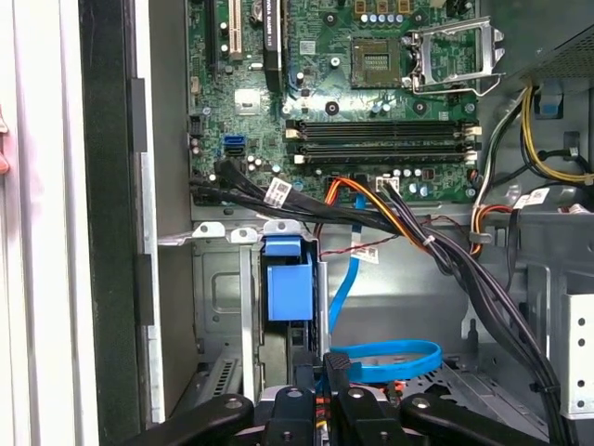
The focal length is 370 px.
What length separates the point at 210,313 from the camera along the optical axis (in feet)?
1.076

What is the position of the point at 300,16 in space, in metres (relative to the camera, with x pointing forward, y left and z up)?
(0.309, -0.005, 0.178)

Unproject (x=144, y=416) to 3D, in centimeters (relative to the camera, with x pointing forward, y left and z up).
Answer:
(16.3, 6.7, -8.4)

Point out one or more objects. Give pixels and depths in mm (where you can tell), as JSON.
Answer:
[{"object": "disk", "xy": [288, 288], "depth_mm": 175}, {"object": "blue data cable", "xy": [386, 373]}]

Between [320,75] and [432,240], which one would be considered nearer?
[432,240]

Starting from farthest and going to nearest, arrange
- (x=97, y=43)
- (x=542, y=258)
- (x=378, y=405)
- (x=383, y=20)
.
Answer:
(x=383, y=20) > (x=542, y=258) > (x=97, y=43) > (x=378, y=405)

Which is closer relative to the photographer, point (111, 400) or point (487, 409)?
point (111, 400)

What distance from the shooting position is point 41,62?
32.4cm

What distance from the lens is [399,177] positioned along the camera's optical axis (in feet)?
1.024

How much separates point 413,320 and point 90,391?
30.5cm

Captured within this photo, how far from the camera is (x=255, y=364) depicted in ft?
0.593

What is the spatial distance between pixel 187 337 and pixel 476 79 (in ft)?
1.040

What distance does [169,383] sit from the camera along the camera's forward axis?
23.4 cm

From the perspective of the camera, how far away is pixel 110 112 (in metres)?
0.154

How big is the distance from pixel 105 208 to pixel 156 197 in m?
0.021

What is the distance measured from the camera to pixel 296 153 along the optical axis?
0.974ft

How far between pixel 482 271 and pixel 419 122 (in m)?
0.135

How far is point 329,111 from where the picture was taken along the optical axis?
1.022 feet
